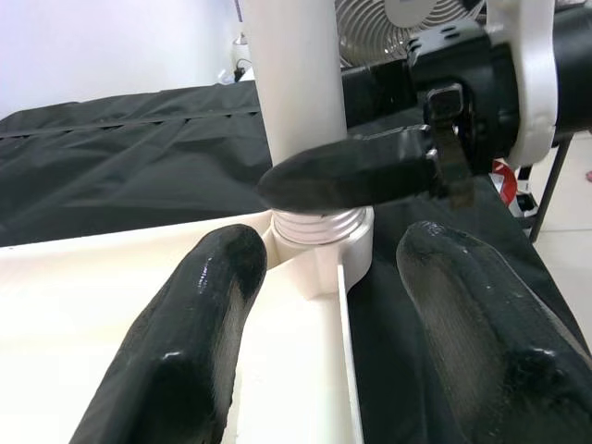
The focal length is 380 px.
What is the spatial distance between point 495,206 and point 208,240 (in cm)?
21.1

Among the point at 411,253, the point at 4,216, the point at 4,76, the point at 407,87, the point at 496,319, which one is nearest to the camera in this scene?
the point at 496,319

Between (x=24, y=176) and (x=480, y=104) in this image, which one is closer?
(x=480, y=104)

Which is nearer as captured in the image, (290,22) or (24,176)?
(290,22)

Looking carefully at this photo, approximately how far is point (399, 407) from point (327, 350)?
0.037m

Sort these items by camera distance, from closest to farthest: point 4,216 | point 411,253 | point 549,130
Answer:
1. point 411,253
2. point 549,130
3. point 4,216

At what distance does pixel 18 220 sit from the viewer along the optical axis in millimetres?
301

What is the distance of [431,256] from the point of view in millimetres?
81

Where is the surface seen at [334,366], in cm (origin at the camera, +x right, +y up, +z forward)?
(1.5, -6.2, 15.8)

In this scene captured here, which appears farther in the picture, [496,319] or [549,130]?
[549,130]

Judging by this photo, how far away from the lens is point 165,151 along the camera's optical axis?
0.370 meters

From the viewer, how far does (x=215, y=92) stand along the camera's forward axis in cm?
49.1

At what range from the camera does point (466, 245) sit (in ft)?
0.251

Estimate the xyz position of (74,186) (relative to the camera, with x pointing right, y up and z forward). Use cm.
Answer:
(-20.4, 3.2, 33.7)

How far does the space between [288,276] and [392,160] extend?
0.080 metres

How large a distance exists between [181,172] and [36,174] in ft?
0.514

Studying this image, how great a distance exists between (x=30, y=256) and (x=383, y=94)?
22.0cm

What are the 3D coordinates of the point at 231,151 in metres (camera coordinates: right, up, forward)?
(-0.062, 0.065, 0.347)

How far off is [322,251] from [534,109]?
105mm

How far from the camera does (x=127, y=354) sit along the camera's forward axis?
0.059 meters

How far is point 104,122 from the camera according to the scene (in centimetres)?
45.7

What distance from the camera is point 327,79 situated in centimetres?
15.6

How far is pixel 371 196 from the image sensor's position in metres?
0.153
